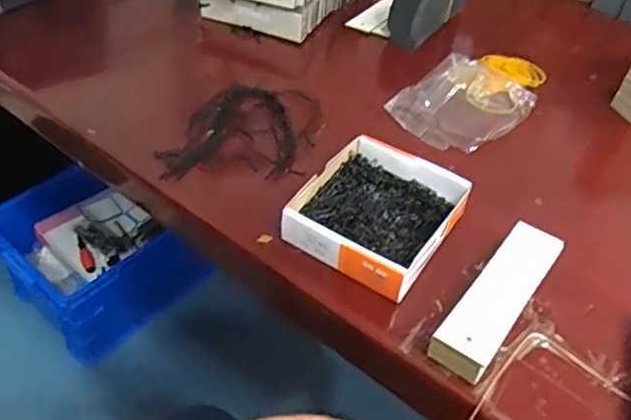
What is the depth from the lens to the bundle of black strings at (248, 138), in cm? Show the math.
Edges: (155, 153), (298, 152)
Real size parallel to the image plane ≈ 12.7 cm
Size in the image = √((298 − 155)² + (153 − 152)²) = 143 px
Focal length ≈ 590 px
Depth = focal length × real size / size in the image = 590 × 12.7 / 143 = 52.4 cm
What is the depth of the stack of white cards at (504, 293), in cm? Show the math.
Edges: (539, 229), (448, 370)
Real size parallel to the image plane ≈ 11.0 cm
Size in the image = √((539 − 448)² + (370 − 229)²) = 168 px
Depth = focal length × real size / size in the image = 590 × 11.0 / 168 = 38.6 cm
